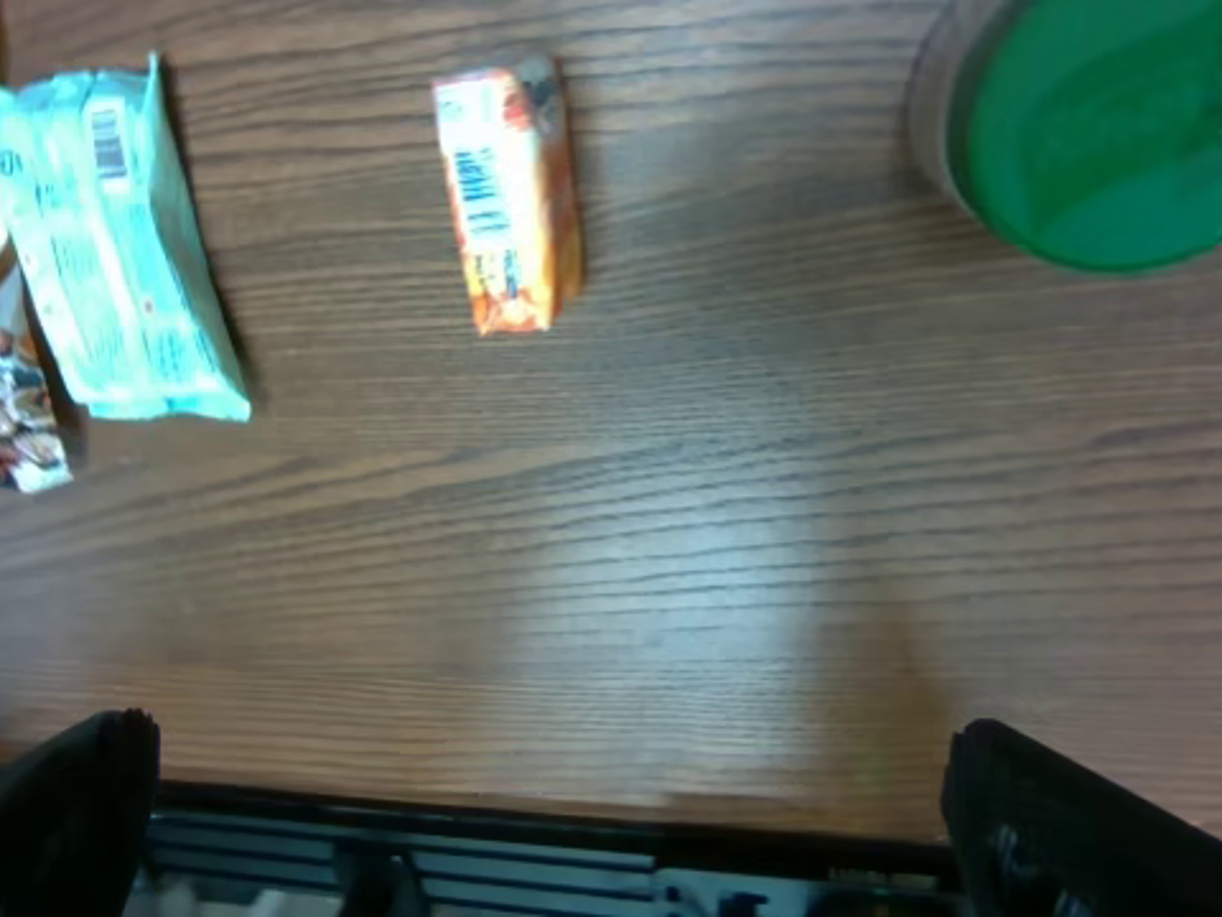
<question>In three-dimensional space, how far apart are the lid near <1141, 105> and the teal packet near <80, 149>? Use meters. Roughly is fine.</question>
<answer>about 0.32 m</answer>
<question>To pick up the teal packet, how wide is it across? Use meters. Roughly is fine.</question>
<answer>about 0.07 m</answer>
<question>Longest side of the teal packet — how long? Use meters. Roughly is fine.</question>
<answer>about 0.13 m</answer>
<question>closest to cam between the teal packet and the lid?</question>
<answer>the lid</answer>
